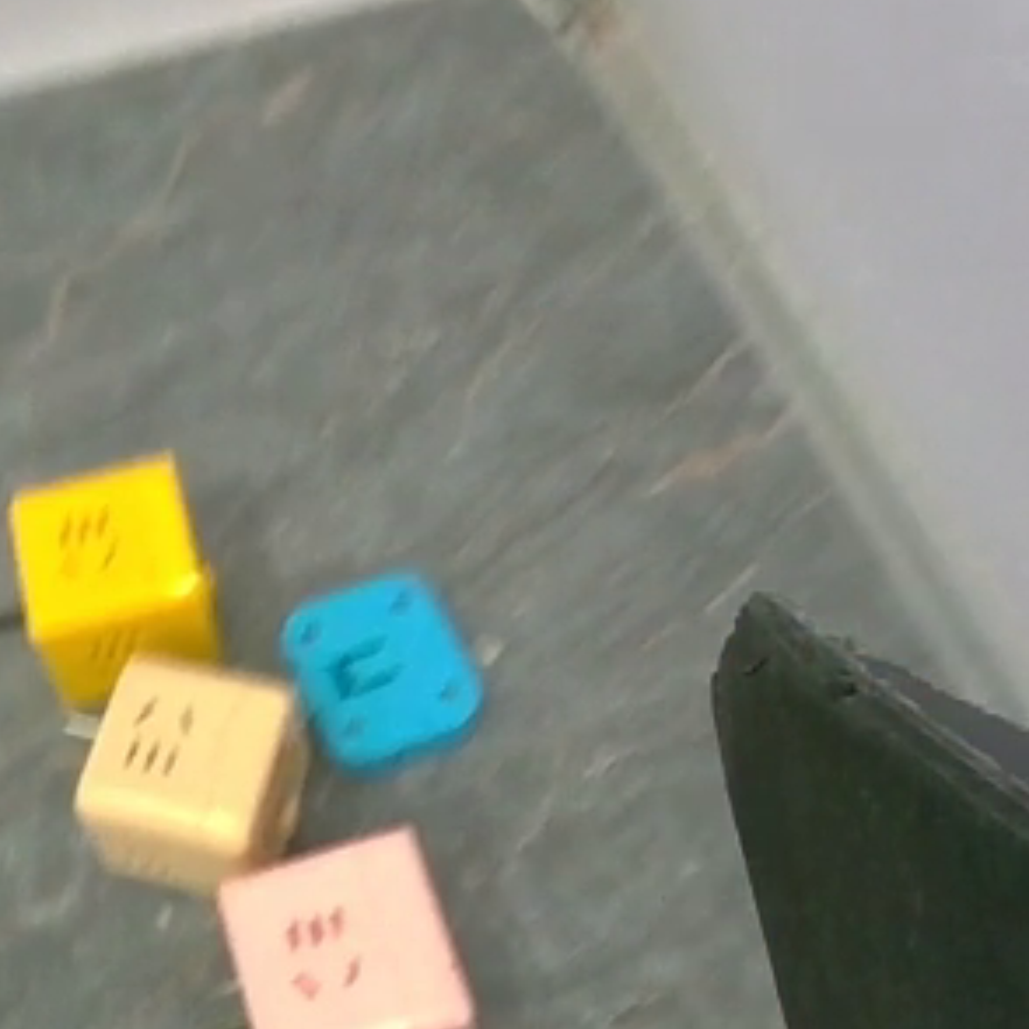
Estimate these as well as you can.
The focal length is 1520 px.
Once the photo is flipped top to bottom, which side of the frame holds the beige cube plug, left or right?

Left.

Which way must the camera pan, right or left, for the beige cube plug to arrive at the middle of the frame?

Left.

